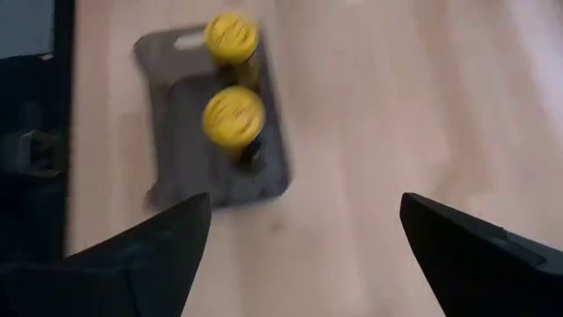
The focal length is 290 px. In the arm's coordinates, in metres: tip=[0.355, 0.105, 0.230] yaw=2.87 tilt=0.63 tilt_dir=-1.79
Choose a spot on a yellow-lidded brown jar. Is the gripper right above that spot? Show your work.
Yellow-lidded brown jar: pixel (231, 31)
Where the gripper would land: (296, 226)
Offset right in the picture ~ -0.059 m
Offset up in the picture ~ 0.170 m
Picture right, in the arm's axes = (cos(yaw), sin(yaw)) = (cos(2.87), sin(2.87)) = (-0.963, 0.268)
Picture up, in the arm's axes = (-sin(yaw), cos(yaw)) = (-0.268, -0.963)
Move = offset right * picture right + offset up * picture up = -0.059 * (-0.963, 0.268) + 0.170 * (-0.268, -0.963) = (0.011, -0.180) m
New position = tip + move = (0.355, 0.105) + (0.011, -0.180) = (0.366, -0.075) m
Distance to move = sqrt(0.011**2 + (-0.180)**2) = 0.180 m
Lined up (within 0.02 m)? 0.180 >= 0.02, so no
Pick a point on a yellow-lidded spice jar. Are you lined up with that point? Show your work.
Yellow-lidded spice jar: pixel (233, 113)
Where the gripper would land: (296, 226)
Offset right in the picture ~ -0.054 m
Offset up in the picture ~ 0.089 m
Picture right, in the arm's axes = (cos(yaw), sin(yaw)) = (cos(2.87), sin(2.87)) = (-0.963, 0.268)
Picture up, in the arm's axes = (-sin(yaw), cos(yaw)) = (-0.268, -0.963)
Move = offset right * picture right + offset up * picture up = -0.054 * (-0.963, 0.268) + 0.089 * (-0.268, -0.963) = (0.028, -0.100) m
New position = tip + move = (0.355, 0.105) + (0.028, -0.100) = (0.383, 0.005) m
Distance to move = sqrt(0.028**2 + (-0.100)**2) = 0.104 m
Lined up (within 0.02 m)? 0.104 >= 0.02, so no
